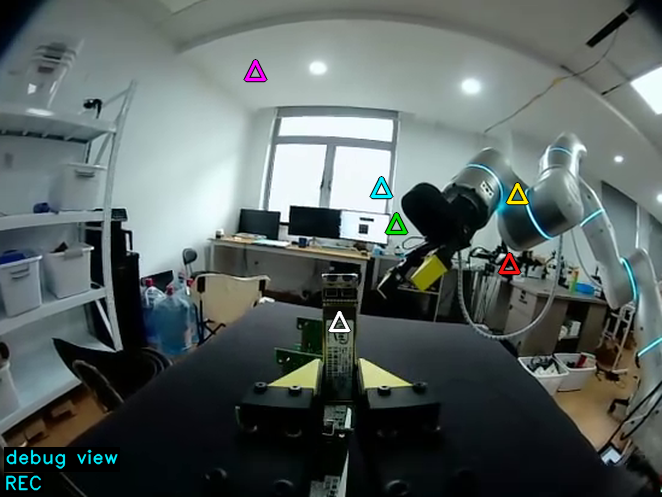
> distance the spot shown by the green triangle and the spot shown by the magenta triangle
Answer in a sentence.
In the real scene, the spot shown by the green triangle and the spot shown by the magenta triangle are separated by 2.43 m, point to point.
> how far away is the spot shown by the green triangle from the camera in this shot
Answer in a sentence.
Measured from the camera, the spot shown by the green triangle is 3.01 m away.
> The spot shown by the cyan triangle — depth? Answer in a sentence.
The spot shown by the cyan triangle is at a depth of 3.07 m.
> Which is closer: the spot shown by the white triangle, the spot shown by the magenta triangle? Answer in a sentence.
Of the spot shown by the magenta triangle and the spot shown by the white triangle, the one nearer the lens is the spot shown by the white triangle.
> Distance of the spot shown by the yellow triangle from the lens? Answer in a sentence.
The distance between the lens and the spot shown by the yellow triangle is 0.35 m.
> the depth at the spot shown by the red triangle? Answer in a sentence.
The spot shown by the red triangle appears at a camera distance of 1.76 m.
